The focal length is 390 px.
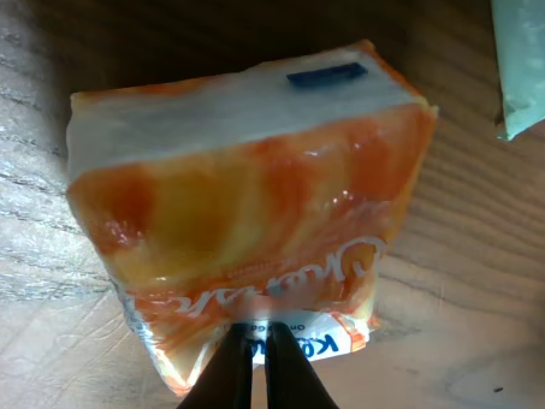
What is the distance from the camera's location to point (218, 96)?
0.07 meters

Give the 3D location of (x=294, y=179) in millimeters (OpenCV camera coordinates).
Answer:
(3, -4, 64)

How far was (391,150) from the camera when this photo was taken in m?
0.07

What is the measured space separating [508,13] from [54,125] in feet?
0.30

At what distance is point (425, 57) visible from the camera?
8.6cm

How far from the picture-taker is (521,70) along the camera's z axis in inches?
3.37

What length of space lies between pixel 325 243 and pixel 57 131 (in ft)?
0.18

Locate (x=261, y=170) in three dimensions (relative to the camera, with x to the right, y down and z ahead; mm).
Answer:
(-2, -5, 61)

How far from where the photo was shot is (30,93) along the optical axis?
6.8cm

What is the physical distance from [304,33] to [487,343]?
16.2cm

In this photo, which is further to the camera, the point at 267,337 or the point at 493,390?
the point at 493,390

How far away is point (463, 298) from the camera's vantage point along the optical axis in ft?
0.48

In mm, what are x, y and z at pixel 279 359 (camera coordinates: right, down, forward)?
(1, 29, 74)

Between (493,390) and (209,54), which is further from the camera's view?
(493,390)

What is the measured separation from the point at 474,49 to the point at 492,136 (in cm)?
2.7

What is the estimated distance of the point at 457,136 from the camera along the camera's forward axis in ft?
0.33

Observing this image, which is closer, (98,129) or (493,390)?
(98,129)

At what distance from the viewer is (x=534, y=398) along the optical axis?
230mm

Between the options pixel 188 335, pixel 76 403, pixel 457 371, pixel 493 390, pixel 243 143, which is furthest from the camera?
pixel 493 390

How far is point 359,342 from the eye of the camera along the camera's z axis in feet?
0.34

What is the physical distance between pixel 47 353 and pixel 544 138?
0.493 feet

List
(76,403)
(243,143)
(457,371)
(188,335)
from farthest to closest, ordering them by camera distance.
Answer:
(457,371)
(76,403)
(188,335)
(243,143)

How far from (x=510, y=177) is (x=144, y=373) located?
12.6cm
